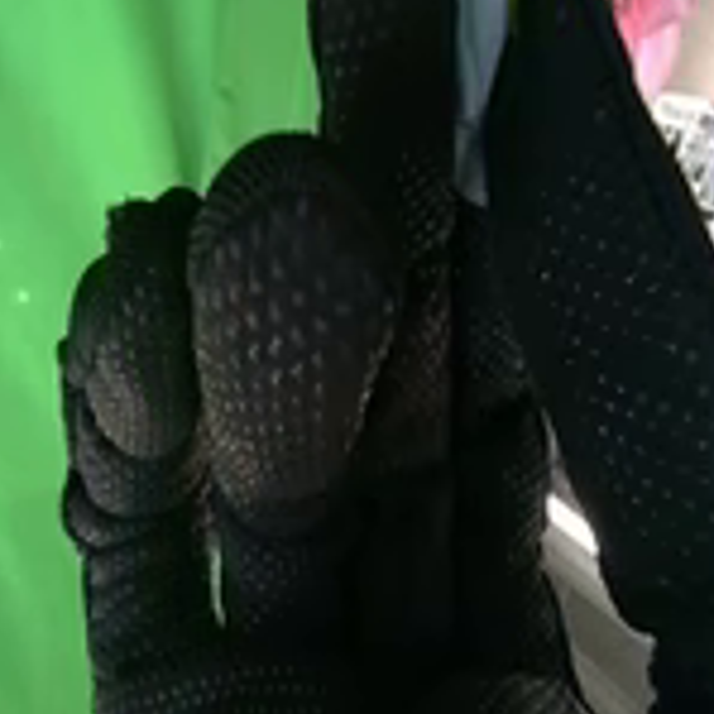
Operator: Point <208, 55> or point <16, 270>, farther from camera?
Robot: point <208, 55>
Operator: Please tell me the depth of point <55, 299> as seen from the camera. (Unit: meters)
Robot: 1.063 metres
Operator: Between point <16, 261> and point <55, 299>, how far is it (meters)?
Robot: 0.083 metres
Operator: Say how far point <45, 385> is from point <208, 55>. (Unit: meters)
Robot: 0.525 metres
Operator: Give the depth of point <45, 385> relative to the camera. (Unit: meters)
Robot: 1.085 metres
